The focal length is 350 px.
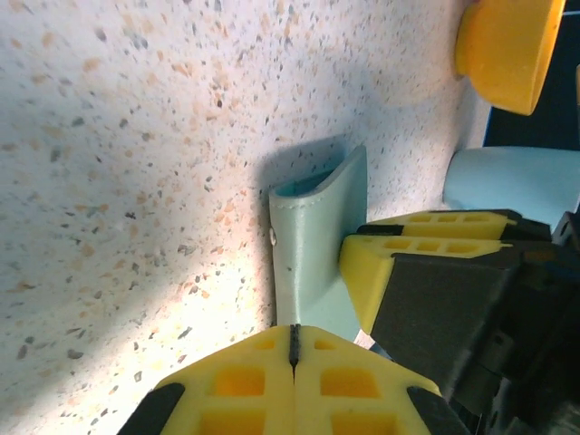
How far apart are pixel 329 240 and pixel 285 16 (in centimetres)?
8.2

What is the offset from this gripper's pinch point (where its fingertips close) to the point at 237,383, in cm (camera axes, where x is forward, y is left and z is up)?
(-2.3, 1.2, 0.1)

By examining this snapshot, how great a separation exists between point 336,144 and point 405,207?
12.5cm

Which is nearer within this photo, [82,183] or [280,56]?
[82,183]

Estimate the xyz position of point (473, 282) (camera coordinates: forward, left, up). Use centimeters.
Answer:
(10.8, -5.7, -2.0)

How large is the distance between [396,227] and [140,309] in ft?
0.369

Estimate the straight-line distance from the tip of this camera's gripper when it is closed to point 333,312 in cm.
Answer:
7.2

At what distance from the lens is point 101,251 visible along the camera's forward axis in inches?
3.33

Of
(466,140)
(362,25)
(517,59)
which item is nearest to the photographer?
(362,25)

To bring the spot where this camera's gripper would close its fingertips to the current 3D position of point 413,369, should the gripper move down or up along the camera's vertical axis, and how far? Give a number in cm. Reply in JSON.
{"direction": "down", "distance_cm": 2.1}

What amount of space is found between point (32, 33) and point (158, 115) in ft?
0.096

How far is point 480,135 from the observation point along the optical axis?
1.455 feet

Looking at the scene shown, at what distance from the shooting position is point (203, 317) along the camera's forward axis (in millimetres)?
118

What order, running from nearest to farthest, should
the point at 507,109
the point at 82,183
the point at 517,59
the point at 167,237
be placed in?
the point at 82,183 < the point at 167,237 < the point at 517,59 < the point at 507,109

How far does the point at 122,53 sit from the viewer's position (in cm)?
7.8

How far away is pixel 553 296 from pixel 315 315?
8.1 cm

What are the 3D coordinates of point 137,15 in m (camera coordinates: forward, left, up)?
(0.079, 0.034, 0.045)

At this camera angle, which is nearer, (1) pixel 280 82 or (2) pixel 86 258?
(2) pixel 86 258

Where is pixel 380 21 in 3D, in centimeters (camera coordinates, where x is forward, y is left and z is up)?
(16.9, -4.3, 9.4)

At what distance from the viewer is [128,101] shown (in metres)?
0.082

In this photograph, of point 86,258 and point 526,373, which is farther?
point 526,373

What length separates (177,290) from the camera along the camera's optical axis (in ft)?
0.349

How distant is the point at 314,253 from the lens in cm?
13.1

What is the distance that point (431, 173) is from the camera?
303mm

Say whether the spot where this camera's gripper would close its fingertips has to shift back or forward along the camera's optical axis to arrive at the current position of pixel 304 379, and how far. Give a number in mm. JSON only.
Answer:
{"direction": "back", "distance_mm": 29}

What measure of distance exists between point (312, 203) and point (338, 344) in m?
0.054

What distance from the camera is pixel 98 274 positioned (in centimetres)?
8.5
